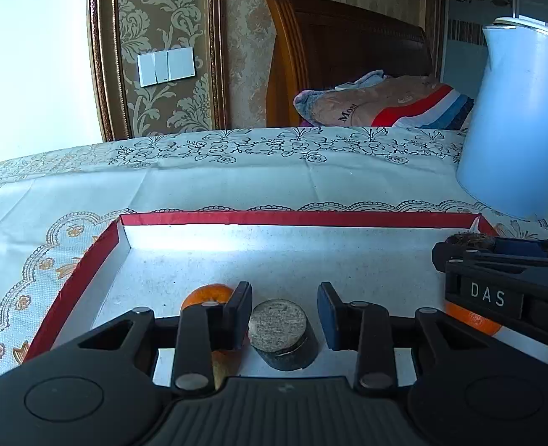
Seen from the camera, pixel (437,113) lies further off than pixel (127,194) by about 88.6 cm.
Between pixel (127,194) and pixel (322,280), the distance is 24.9 cm.
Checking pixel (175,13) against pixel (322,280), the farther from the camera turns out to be pixel (175,13).
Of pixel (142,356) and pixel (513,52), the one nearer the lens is pixel (142,356).
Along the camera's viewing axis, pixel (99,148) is 48.5 cm out.
